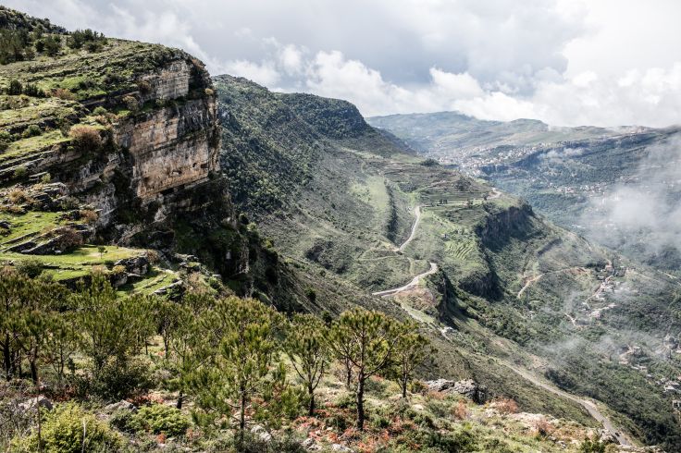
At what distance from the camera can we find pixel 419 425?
29125mm

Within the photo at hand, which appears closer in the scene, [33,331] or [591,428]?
[33,331]

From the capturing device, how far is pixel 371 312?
28.9 meters

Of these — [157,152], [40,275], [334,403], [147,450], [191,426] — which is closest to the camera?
[147,450]

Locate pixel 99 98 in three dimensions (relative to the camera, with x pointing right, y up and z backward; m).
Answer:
(-37.30, 19.83, -66.94)

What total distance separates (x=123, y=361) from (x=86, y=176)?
40256mm

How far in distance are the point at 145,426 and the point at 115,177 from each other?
50581 mm

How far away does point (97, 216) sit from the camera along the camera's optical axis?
2146 inches

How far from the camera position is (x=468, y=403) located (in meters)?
42.9

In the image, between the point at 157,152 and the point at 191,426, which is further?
the point at 157,152

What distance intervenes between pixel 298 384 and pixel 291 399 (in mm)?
14195

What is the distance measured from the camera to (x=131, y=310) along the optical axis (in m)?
27.4

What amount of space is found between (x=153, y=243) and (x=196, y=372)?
53.5 m

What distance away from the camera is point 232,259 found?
79.4 m

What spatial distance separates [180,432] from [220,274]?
5437 cm

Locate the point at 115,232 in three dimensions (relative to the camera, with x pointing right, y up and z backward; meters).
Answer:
(-32.67, -0.87, -62.72)

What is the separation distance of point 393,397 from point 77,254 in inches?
1414

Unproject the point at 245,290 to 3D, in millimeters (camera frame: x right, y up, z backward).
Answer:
(-16499, -11187, -75250)

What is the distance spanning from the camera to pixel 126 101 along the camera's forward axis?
6938 centimetres

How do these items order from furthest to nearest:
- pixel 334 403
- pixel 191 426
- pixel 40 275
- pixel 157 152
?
1. pixel 157 152
2. pixel 40 275
3. pixel 334 403
4. pixel 191 426

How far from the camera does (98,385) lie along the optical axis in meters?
25.1

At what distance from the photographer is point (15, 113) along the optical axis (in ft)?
183

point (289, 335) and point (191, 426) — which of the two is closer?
point (191, 426)
